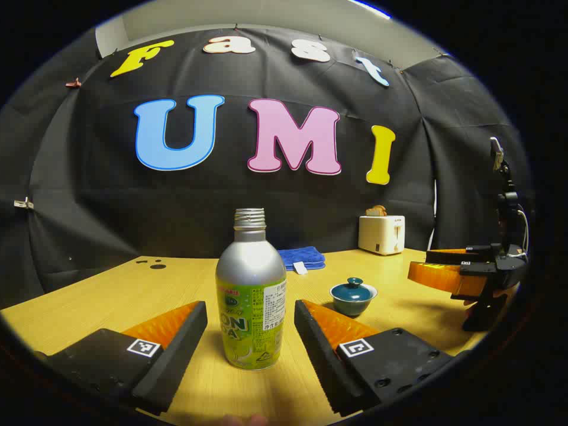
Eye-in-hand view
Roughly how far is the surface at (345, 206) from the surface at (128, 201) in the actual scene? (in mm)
703 millimetres
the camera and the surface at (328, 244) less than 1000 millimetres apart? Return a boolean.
true
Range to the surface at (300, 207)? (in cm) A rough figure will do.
58 centimetres
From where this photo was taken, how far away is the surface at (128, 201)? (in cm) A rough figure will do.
42 centimetres
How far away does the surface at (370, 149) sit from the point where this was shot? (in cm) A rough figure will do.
63 centimetres
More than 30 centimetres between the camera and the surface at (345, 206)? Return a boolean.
true
